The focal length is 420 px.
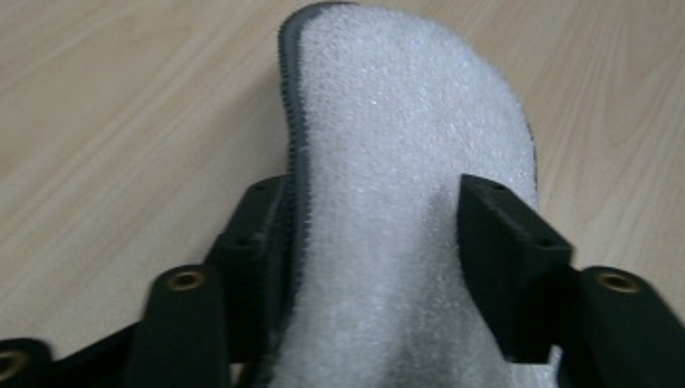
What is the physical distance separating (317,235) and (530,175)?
0.079 meters

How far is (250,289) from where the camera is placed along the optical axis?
0.069 m

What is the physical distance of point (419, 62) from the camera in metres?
0.137

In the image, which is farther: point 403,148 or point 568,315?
point 403,148

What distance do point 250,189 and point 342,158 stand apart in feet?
0.079

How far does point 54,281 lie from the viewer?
0.121 meters

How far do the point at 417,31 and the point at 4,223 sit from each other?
0.148m

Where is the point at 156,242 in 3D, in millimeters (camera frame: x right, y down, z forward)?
(-58, 15, 129)

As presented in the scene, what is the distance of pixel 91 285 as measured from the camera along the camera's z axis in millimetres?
122

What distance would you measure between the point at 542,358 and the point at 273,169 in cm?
9.9

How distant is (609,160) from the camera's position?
0.162 m

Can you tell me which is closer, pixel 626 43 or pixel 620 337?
pixel 620 337

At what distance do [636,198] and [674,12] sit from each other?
4.69 inches

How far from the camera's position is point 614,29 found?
0.640 feet

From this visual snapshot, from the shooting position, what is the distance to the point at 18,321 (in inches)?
4.55

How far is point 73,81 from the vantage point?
15.1cm

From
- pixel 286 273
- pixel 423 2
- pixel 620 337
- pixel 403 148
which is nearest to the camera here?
pixel 620 337

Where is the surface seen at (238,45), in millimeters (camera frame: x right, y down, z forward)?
(-42, -60, 166)

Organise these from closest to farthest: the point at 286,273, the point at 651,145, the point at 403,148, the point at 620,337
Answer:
the point at 620,337 < the point at 286,273 < the point at 403,148 < the point at 651,145

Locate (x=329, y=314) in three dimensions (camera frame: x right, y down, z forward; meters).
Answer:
(-0.003, 0.025, 0.088)

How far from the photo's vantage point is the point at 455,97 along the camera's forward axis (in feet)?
0.442

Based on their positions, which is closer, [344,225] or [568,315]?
[568,315]
